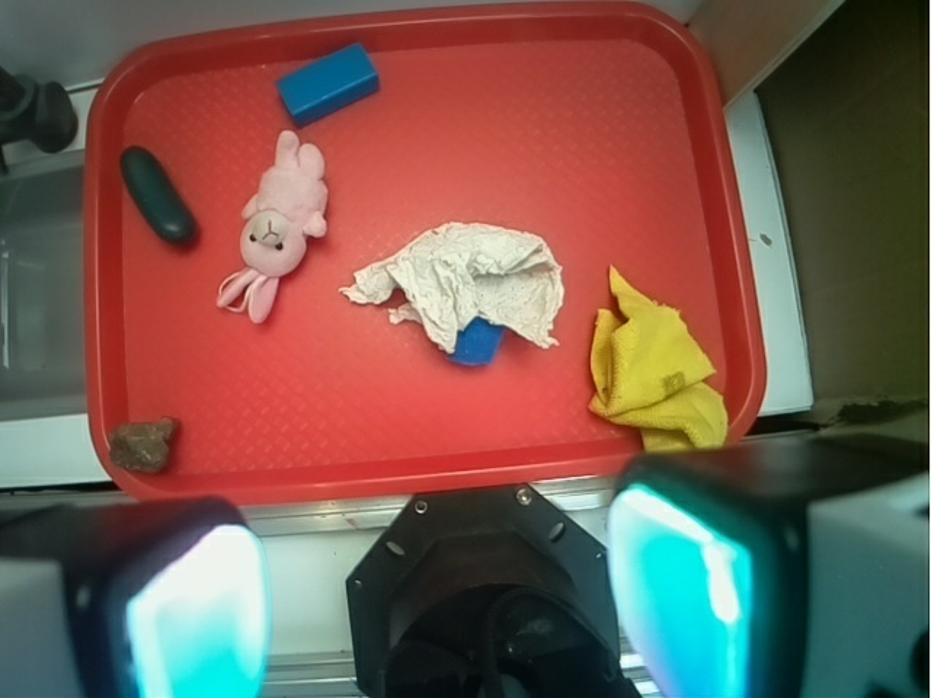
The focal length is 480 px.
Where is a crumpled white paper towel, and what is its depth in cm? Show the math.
Position in the image: (466, 284)
Opposite edges: (344, 294), (562, 282)
Size in the image = √((562 - 344)² + (294 - 282)²) = 218 px
Physical size ≈ 13.3 cm
Distance = focal length · physical size / size in the image = 480 · 13.3 / 218 = 29.3 cm
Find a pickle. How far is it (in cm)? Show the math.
Position in the image: (159, 194)
Opposite edges: (139, 207), (173, 186)
Size in the image = √((173 - 139)² + (207 - 186)²) = 40 px
Physical size ≈ 2.6 cm
Distance = focal length · physical size / size in the image = 480 · 2.6 / 40 = 31.2 cm
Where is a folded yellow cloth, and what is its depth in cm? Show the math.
Position in the image: (655, 372)
Opposite edges: (591, 359), (709, 359)
Size in the image = 709 - 591 = 118 px
Physical size ≈ 7.1 cm
Distance = focal length · physical size / size in the image = 480 · 7.1 / 118 = 28.9 cm
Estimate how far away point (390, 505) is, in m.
0.293
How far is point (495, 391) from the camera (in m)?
0.300
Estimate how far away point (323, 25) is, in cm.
30.1
